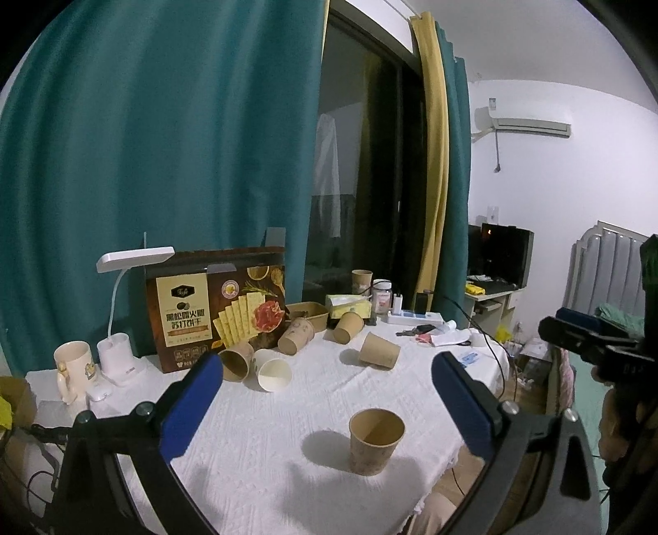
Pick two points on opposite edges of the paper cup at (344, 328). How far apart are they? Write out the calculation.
Physical span ≈ 9.6 cm
Endpoints: (334, 339), (358, 315)
Span in pixels = sqrt((358 - 334)^2 + (339 - 315)^2) = 34 px
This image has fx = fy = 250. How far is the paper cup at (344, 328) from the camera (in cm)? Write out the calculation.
Distance = focal length * physical span / span in pixels = 250 * 9.6 / 34 = 70.6 cm
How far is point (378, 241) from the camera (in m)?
1.42
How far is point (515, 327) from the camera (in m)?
1.78
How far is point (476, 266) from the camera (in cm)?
170.0
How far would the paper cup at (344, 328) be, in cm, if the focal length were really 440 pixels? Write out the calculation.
Distance = focal length * physical span / span in pixels = 440 * 9.6 / 34 = 124.2 cm
